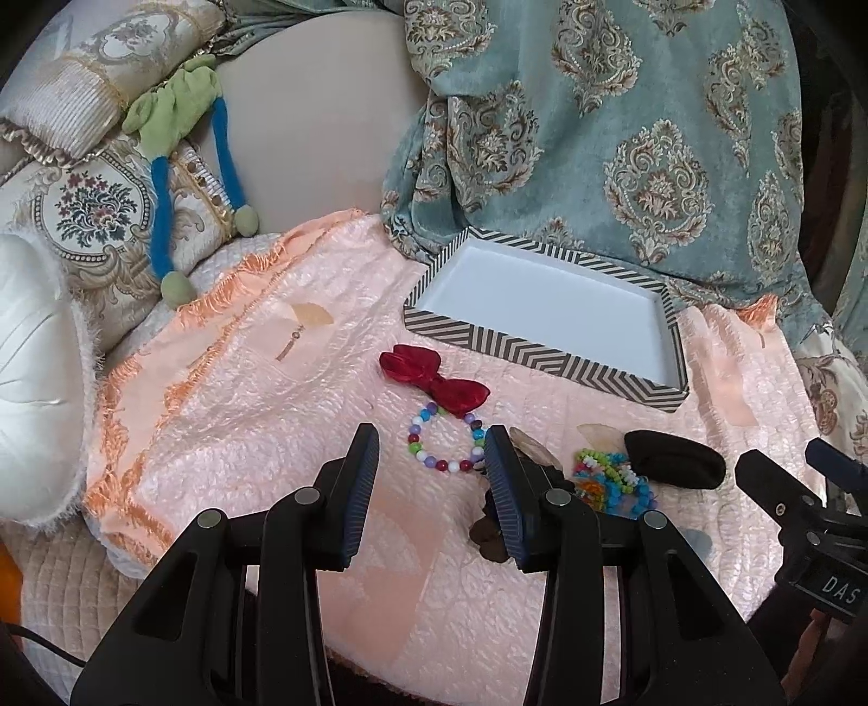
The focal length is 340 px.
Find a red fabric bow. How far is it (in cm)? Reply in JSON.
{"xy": [408, 364], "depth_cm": 30.7}
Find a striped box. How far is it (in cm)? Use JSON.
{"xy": [514, 349], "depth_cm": 33.6}
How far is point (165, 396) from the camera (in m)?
0.306
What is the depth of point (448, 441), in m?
0.279
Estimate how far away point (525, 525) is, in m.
0.069
